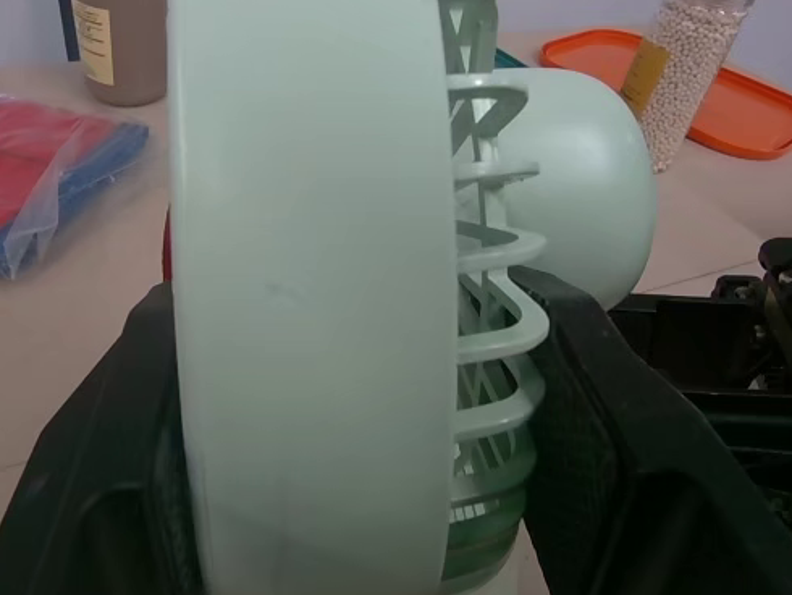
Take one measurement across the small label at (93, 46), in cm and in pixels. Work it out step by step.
Physical size ≈ 5.3 cm
Opposite edges: (90, 7), (97, 81)
Apparent size = √((97 − 90)² + (81 − 7)²) = 74 px
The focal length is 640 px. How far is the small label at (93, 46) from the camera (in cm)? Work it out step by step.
Depth = focal length × physical size / apparent size = 640 × 5.3 / 74 = 45.8 cm
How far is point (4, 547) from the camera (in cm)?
5.5
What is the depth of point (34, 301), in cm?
32.7
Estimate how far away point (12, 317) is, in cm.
31.7
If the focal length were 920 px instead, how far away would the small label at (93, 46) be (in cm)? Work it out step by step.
Depth = focal length × physical size / apparent size = 920 × 5.3 / 74 = 65.9 cm
